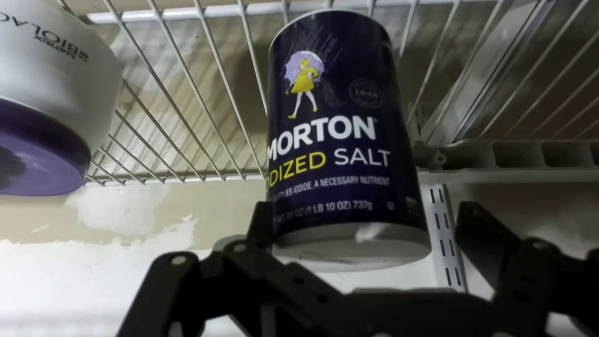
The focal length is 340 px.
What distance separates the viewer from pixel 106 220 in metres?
0.447

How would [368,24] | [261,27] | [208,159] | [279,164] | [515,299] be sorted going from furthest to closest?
[208,159] → [261,27] → [368,24] → [279,164] → [515,299]

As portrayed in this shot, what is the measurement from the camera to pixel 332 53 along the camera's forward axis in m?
0.169

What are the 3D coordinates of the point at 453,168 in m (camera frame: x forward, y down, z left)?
(0.347, -0.002, -0.153)

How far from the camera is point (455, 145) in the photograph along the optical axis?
13.43 inches

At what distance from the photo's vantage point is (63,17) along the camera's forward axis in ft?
0.623

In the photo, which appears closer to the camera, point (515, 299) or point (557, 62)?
point (515, 299)

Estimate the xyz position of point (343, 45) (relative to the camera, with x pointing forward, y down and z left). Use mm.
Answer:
(171, -62, -21)

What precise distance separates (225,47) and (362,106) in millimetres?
117

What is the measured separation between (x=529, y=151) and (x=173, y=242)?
41.3 centimetres

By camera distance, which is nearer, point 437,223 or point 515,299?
point 515,299

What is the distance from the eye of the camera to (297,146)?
0.155 metres

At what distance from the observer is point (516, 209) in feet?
1.313

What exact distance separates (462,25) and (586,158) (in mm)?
238

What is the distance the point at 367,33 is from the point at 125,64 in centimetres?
16.8

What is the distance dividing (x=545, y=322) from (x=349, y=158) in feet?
0.287

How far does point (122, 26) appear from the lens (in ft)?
0.679

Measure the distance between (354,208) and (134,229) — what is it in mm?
389

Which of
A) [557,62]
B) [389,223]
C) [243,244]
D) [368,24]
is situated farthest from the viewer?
[557,62]

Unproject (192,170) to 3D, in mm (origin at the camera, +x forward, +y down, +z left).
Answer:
(400, -1, 128)

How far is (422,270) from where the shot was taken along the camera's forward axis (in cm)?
38.2

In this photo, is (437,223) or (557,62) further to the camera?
(437,223)

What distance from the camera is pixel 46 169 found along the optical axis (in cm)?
19.4
